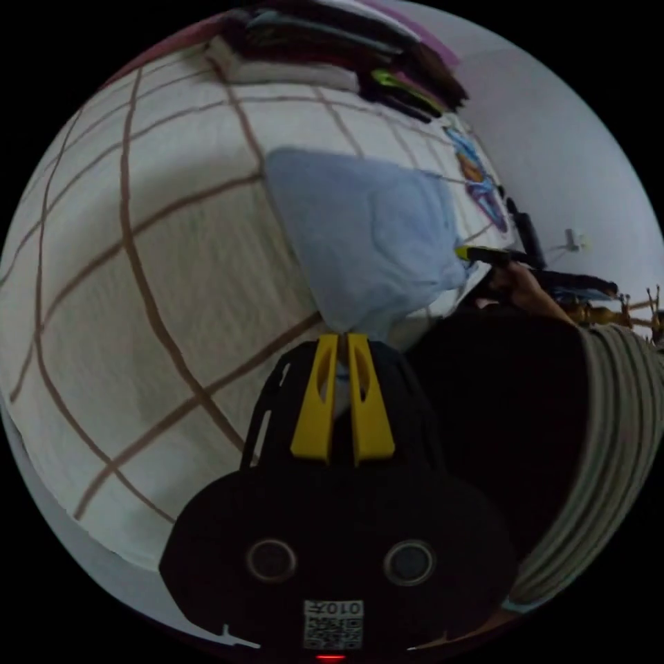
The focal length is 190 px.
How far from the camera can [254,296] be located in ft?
0.700

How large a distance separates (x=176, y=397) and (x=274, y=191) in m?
0.282

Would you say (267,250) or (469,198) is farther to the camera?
(469,198)

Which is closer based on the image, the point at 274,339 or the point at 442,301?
the point at 274,339

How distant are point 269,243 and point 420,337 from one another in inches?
13.05

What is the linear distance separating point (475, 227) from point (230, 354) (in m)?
0.850

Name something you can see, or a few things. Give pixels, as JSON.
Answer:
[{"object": "folded blue jeans", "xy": [366, 235]}, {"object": "bed", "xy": [138, 228]}]

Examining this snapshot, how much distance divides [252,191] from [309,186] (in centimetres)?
7.9

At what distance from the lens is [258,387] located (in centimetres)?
22.2

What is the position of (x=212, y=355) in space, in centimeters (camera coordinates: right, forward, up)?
(-13.9, 19.4, -1.9)

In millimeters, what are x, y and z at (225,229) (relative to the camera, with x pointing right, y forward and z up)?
(-131, 187, 129)

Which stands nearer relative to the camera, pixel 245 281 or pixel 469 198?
pixel 245 281

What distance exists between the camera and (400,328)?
13.58 inches

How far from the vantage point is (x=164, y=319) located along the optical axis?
0.536 ft

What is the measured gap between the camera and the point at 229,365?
20.5 centimetres

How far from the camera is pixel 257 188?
0.197m

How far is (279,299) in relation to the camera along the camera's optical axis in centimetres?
22.9

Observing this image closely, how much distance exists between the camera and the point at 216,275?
0.189m
